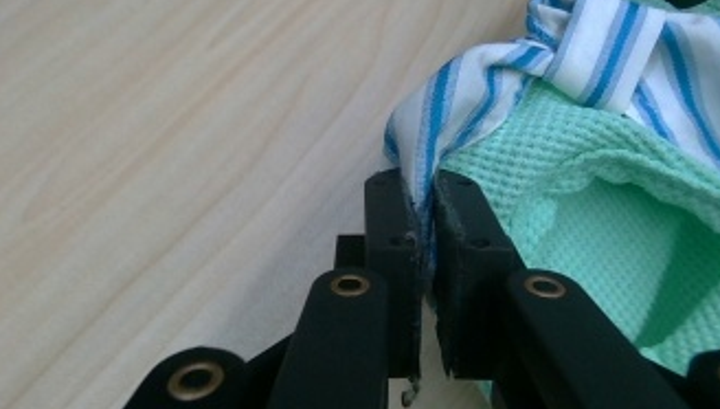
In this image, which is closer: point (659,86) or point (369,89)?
point (659,86)
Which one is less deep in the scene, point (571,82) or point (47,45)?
point (571,82)
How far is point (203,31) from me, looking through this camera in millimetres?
about 217 mm
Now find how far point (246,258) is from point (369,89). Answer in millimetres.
about 85 mm
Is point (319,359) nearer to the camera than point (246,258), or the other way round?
point (319,359)
